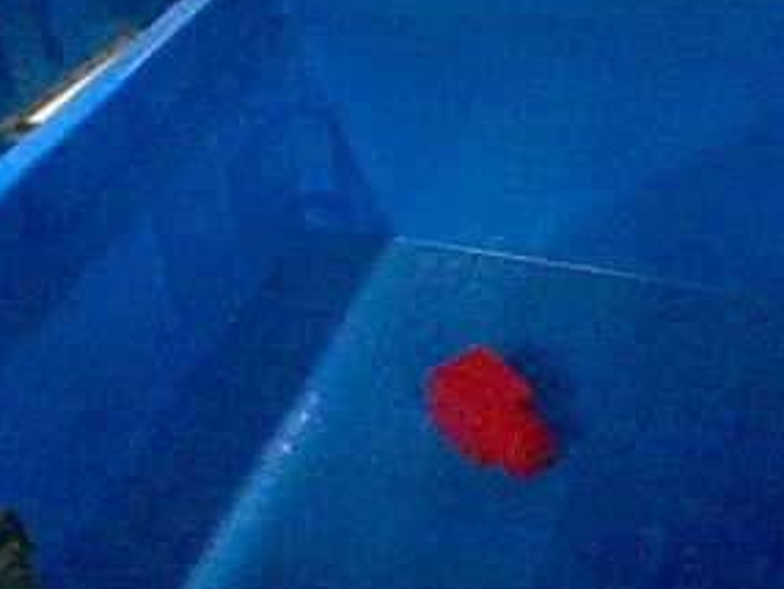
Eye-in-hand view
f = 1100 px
**How long is the block from one end to the other?**
Around 64 millimetres long.

**For a two-finger grasp, how wide is the block?**
Something like 44 millimetres.

